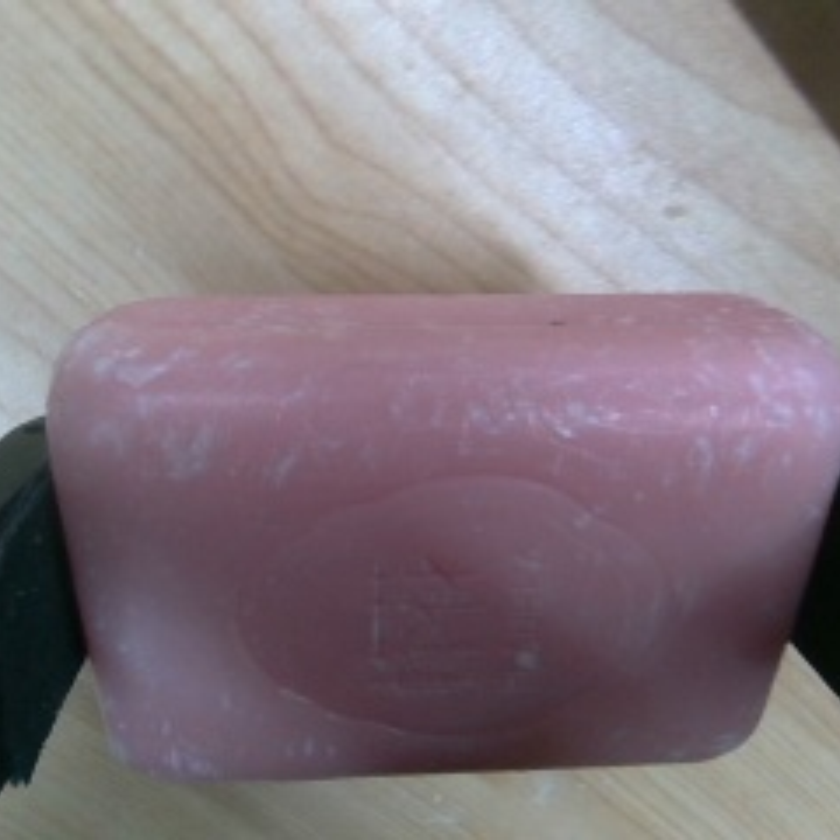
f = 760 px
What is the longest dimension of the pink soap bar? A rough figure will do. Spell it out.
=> three inches
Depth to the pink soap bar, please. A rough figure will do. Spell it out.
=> three inches
